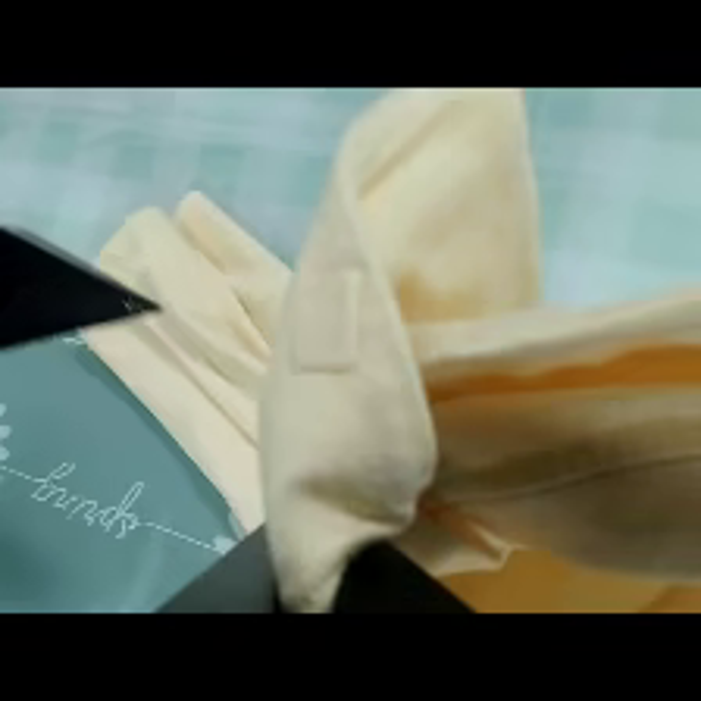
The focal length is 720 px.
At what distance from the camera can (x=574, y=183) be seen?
45.4 centimetres

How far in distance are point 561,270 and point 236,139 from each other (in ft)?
0.85

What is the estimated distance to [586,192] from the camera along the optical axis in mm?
451

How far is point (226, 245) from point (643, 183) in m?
0.27

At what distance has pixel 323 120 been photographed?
20.45 inches

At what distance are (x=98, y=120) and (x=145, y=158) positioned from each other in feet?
0.20

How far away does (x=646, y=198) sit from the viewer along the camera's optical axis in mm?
439

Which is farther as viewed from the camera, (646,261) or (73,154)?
(73,154)

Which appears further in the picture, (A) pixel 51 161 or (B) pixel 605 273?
(A) pixel 51 161

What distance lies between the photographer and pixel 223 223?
51.6 centimetres

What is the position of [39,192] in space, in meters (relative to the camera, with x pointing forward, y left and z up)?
(0.601, 0.222, 0.165)

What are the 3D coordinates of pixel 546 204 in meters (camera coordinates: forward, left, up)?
(0.458, -0.154, 0.118)

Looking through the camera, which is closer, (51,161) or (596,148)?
(596,148)

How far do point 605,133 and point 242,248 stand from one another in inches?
9.62

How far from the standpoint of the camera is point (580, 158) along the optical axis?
45.5cm

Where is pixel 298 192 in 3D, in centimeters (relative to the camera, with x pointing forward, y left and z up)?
(51.9, 0.4, 14.3)

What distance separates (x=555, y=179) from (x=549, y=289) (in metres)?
0.07

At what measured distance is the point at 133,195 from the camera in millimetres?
568

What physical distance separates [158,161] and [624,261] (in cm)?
35.0

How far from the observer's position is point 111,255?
52.8cm

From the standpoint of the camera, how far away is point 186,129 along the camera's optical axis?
0.56 m
